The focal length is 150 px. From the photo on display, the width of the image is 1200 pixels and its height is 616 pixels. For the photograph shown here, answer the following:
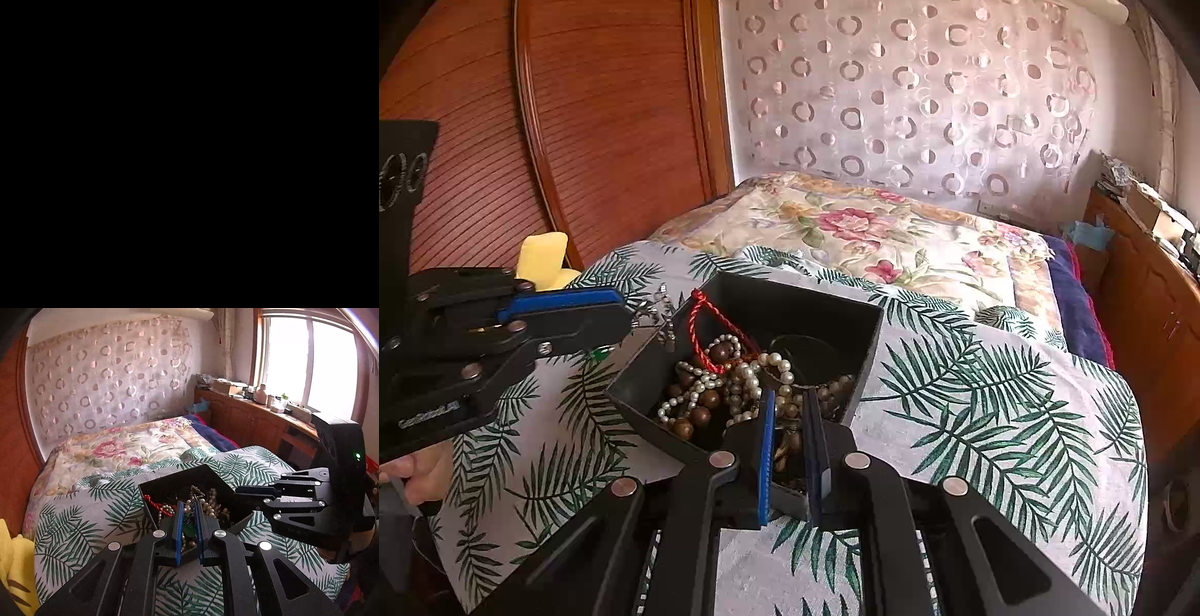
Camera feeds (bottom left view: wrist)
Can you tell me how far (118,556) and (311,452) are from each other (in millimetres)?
1340

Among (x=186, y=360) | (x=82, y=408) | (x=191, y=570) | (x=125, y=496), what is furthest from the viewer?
(x=186, y=360)

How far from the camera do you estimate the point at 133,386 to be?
1573mm

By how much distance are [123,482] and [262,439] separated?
1379 mm

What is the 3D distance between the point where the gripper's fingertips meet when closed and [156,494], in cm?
11.8

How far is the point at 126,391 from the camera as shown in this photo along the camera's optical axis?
5.147 feet

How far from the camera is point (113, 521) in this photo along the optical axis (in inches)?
8.60

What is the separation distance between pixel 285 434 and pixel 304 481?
3.981ft

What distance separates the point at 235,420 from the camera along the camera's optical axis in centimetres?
155.2

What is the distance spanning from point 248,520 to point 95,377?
201.5 cm

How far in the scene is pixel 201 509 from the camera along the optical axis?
10.7 cm

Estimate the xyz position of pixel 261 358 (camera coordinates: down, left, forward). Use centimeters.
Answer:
(-146.9, -95.1, 133.4)

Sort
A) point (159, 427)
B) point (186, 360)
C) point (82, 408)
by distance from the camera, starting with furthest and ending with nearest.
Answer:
point (186, 360) → point (82, 408) → point (159, 427)

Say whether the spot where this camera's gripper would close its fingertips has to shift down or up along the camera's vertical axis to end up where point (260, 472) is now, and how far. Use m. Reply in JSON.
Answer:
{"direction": "up", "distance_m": 0.027}

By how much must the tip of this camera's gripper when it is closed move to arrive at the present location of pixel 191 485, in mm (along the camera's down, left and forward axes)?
(-4, -4, 133)

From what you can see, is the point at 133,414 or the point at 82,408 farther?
the point at 133,414

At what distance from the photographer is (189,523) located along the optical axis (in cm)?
20.3

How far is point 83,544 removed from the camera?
0.563 ft

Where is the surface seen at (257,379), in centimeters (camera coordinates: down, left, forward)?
(-120.2, -92.1, 153.3)

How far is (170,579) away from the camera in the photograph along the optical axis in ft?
0.507

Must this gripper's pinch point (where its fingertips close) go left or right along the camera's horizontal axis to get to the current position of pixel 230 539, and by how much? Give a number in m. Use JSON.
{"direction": "right", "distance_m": 0.023}

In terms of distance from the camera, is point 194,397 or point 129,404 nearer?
point 129,404

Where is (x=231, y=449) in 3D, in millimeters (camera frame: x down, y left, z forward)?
(-135, -292, 964)

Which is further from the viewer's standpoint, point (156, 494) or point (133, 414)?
point (133, 414)

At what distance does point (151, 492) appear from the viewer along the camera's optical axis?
23.0cm

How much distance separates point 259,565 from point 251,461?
0.360m

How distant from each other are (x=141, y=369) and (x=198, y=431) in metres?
1.220
